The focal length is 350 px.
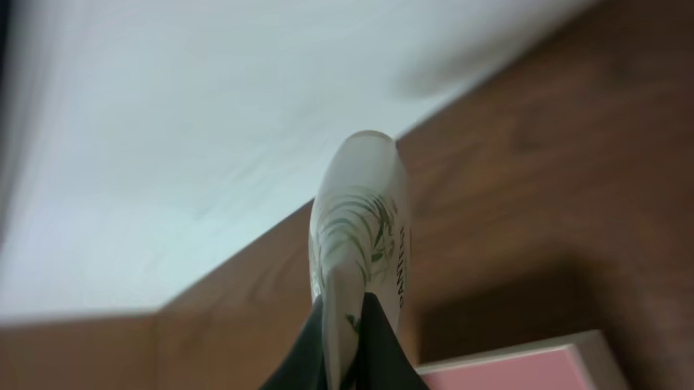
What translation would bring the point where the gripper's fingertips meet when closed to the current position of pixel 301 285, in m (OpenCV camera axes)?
(-0.068, 0.114, 0.476)

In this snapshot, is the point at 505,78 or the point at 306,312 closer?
the point at 505,78

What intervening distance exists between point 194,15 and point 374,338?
0.27m

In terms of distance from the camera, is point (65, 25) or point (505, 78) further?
point (505, 78)

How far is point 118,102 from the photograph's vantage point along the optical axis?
314 mm

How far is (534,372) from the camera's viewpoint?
0.32 m

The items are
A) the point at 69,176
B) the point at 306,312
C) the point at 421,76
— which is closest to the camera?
the point at 421,76

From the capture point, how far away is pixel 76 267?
2.064 ft

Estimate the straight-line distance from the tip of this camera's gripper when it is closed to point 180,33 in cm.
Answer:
26.5

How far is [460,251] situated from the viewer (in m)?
0.39

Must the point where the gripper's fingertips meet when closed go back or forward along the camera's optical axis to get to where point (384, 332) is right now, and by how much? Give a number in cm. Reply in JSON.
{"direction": "back", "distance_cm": 2.2}

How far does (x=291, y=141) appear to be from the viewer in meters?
0.42

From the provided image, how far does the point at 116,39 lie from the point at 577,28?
406 millimetres

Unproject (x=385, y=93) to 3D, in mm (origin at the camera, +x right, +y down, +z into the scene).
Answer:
(45, -108, 381)

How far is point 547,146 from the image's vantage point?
34.1 cm

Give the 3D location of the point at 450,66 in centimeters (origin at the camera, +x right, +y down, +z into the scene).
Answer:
(11.1, -13.2, 36.4)

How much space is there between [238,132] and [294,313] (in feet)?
1.07

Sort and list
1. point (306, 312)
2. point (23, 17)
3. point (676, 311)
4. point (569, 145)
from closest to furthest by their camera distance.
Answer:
point (23, 17)
point (676, 311)
point (569, 145)
point (306, 312)

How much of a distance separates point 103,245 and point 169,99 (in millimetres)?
380

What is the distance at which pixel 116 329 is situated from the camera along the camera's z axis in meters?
0.93

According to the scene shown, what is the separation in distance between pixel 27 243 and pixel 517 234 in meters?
0.66

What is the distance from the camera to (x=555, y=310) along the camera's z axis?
315 millimetres

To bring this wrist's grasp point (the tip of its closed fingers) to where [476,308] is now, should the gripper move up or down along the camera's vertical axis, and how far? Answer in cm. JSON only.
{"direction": "down", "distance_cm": 8.5}

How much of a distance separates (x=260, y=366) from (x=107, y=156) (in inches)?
17.10

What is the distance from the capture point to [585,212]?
0.31 meters

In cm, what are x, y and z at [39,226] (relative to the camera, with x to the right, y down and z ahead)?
(-41.6, 4.6, 47.7)
